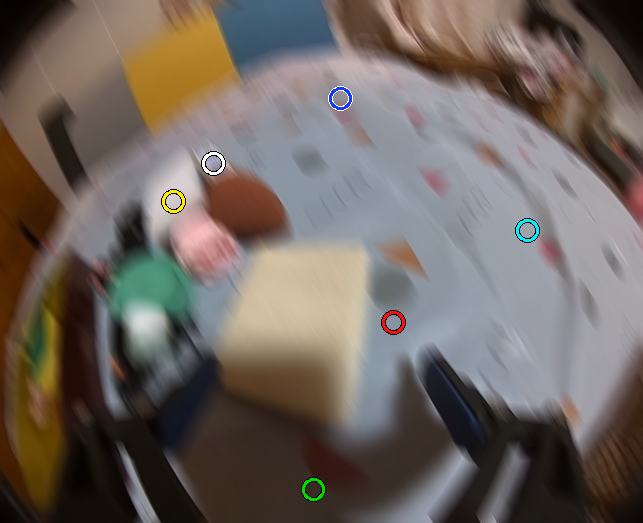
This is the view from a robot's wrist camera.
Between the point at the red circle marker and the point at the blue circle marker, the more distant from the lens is the point at the blue circle marker.
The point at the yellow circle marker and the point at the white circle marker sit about 2 inches from each other.
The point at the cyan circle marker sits 6 inches from the camera.
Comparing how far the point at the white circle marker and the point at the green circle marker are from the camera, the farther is the point at the white circle marker.
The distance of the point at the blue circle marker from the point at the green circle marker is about 17 inches.
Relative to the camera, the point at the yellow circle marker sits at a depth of 7 inches.
